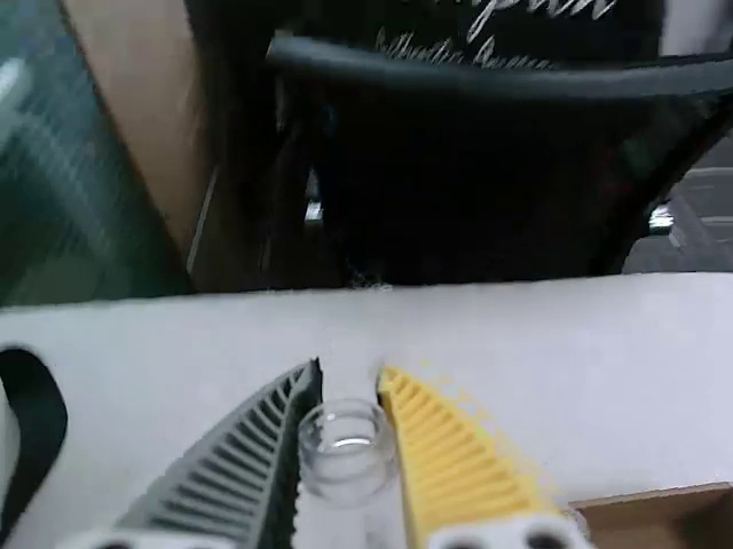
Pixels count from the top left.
What is the depth value of the spot at (241, 361)?
18.2 in
Could you estimate how far the spot at (347, 332) is from the camera?
18.9 in
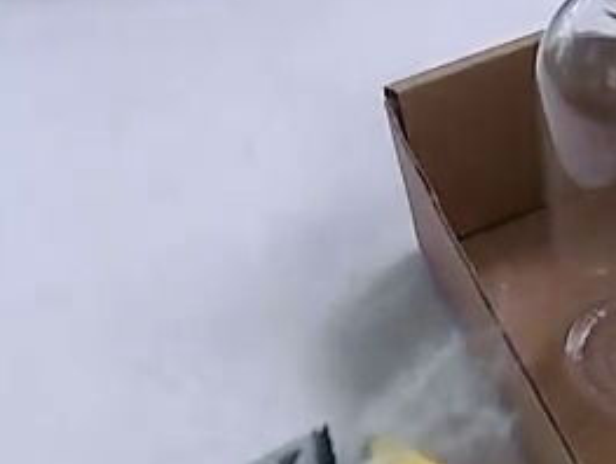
What is the depth value of the box wall at (469, 153)?
9.6 in
Could you estimate how far the spot at (40, 169) is from the camera?
12.6 in
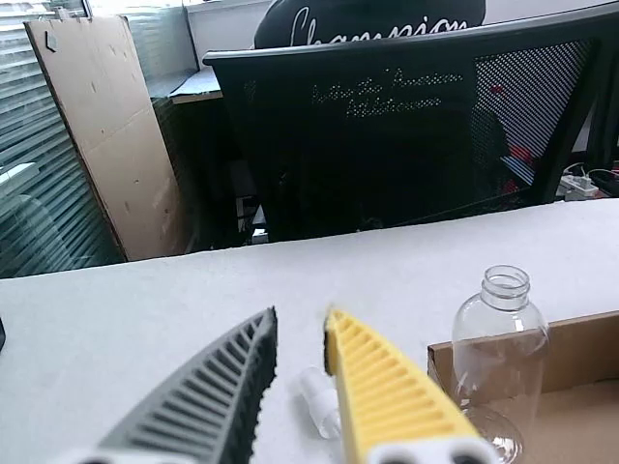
What is the depth value of the brown cardboard panel at (106, 135)?
43.9 in
Could you estimate how far the spot at (542, 158) is from the camera?
24.7 in
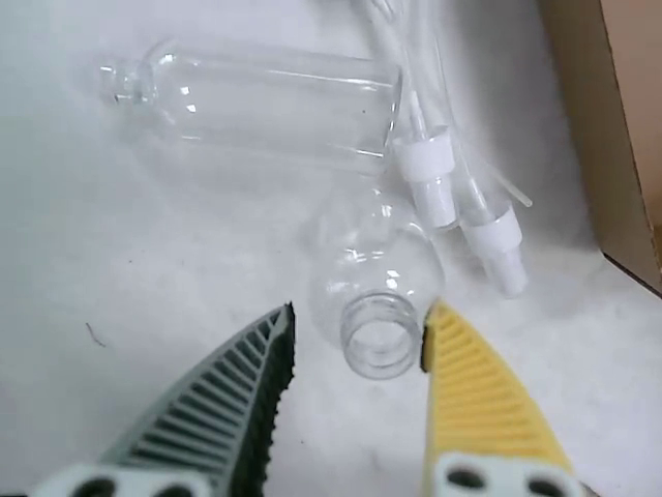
What is the depth value of the spot at (333, 299)?
9.2 in
Could you estimate how far the spot at (238, 232) is from the camera?
8.9 in
